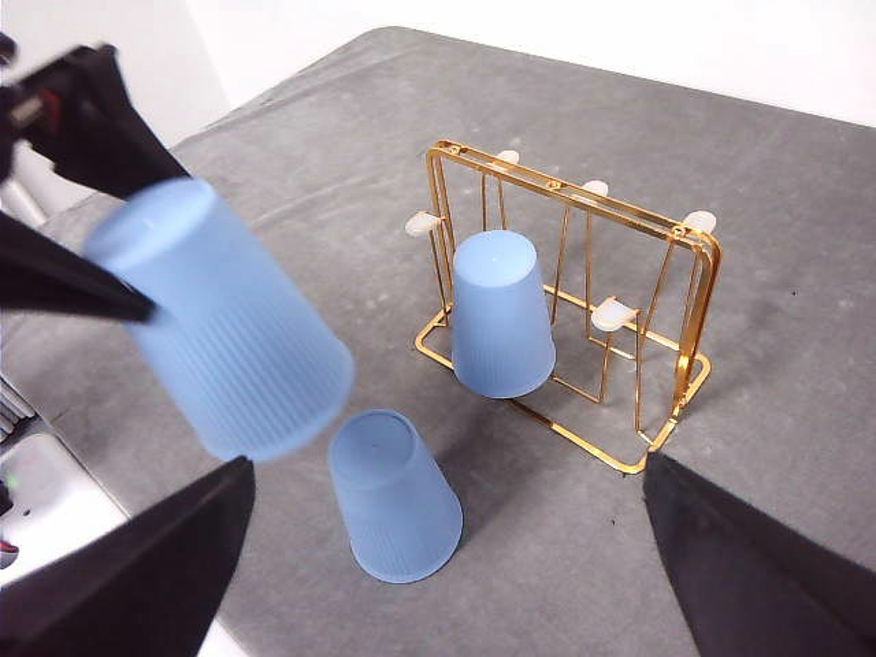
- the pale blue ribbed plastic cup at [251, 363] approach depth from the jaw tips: 0.113 meters
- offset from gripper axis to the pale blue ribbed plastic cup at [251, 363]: Left by 0.077 meters, down by 0.027 meters
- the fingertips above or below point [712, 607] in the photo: Above
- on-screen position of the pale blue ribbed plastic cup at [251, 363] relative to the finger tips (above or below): Above
